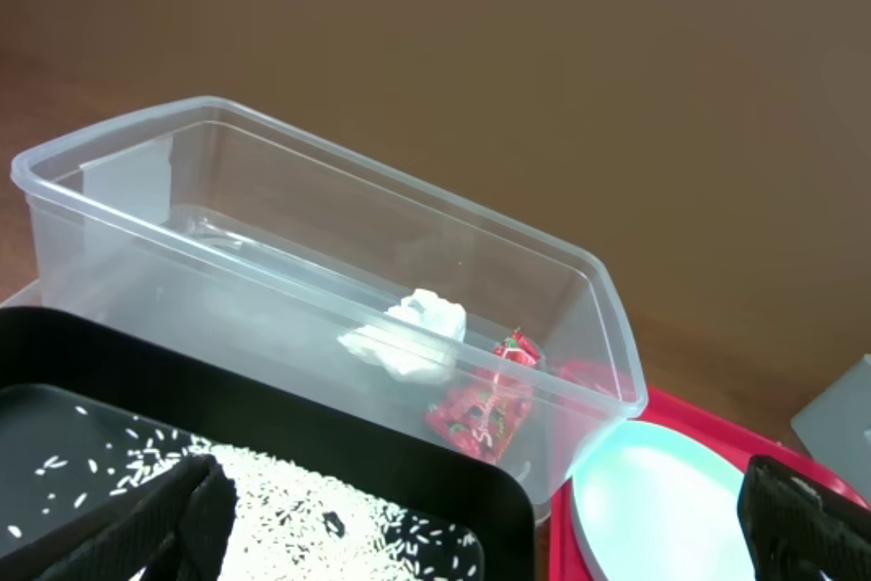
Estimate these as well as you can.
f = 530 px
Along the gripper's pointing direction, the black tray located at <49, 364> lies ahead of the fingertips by 14 cm.
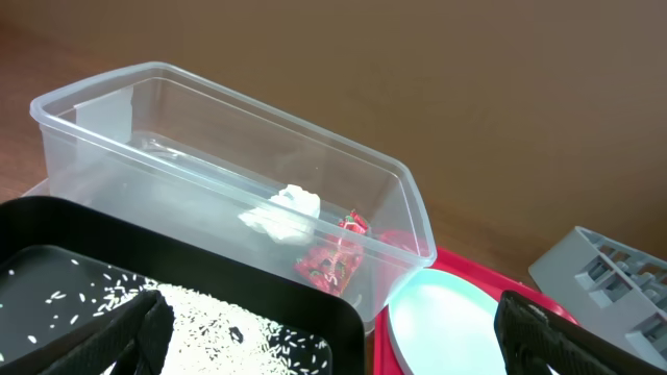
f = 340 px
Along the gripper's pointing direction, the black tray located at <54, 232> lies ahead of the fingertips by 14 cm.
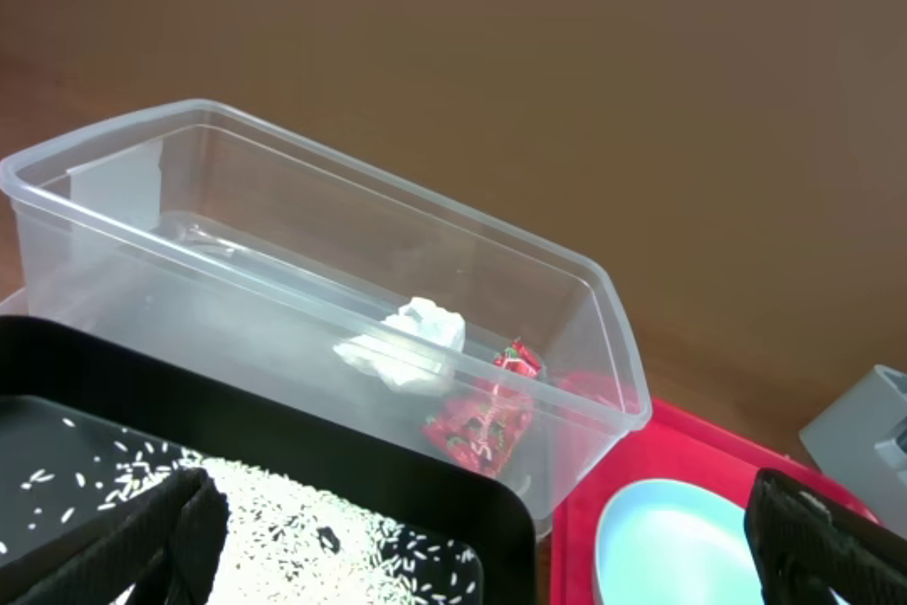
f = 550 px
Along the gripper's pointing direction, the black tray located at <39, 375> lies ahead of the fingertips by 14 cm.
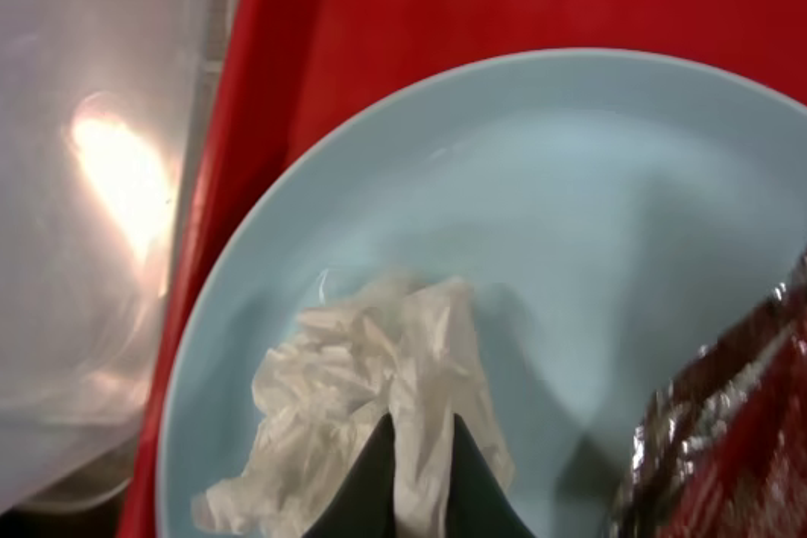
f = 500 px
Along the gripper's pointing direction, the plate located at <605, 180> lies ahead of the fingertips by 5 cm.
